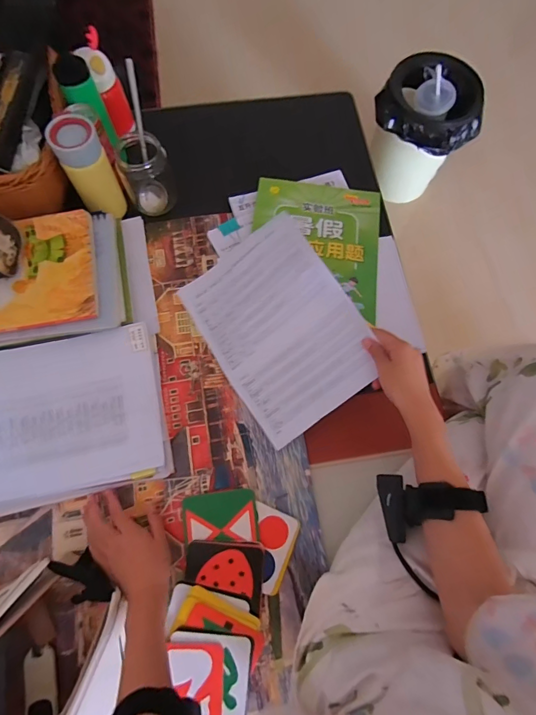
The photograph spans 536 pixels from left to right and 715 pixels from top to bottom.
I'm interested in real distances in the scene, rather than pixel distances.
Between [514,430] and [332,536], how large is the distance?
0.264 meters

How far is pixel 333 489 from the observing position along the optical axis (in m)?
0.530

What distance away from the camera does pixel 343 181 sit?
2.207 feet

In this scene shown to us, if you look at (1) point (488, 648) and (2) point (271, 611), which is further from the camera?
(2) point (271, 611)

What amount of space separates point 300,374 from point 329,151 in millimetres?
520

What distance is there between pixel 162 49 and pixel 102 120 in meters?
0.863

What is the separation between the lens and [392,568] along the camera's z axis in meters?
0.408

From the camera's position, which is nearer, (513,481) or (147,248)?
(513,481)

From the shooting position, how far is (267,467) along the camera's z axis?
0.542 meters

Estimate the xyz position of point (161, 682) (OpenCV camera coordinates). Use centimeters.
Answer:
(-10.4, 32.0, 37.6)

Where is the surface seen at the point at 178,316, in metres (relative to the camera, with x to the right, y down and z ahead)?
(-0.141, -0.065, 0.602)

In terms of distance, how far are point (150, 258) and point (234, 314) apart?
0.580 feet

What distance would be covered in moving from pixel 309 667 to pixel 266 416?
281mm

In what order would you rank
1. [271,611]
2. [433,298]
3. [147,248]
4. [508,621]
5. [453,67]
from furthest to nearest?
[433,298] > [453,67] > [147,248] > [271,611] > [508,621]

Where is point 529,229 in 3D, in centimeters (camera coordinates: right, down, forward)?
(73.7, -36.0, 108.0)

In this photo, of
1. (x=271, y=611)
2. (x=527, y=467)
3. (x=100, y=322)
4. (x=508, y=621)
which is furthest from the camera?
(x=100, y=322)

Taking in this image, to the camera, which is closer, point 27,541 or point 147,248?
point 27,541

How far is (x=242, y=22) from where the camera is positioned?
1375 millimetres

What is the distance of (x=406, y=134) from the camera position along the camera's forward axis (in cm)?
86.5

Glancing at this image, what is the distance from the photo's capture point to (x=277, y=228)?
57.3 centimetres

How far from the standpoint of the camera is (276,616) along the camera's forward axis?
1.608ft

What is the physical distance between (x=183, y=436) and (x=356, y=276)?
1.184 ft

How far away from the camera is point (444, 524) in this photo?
0.376m
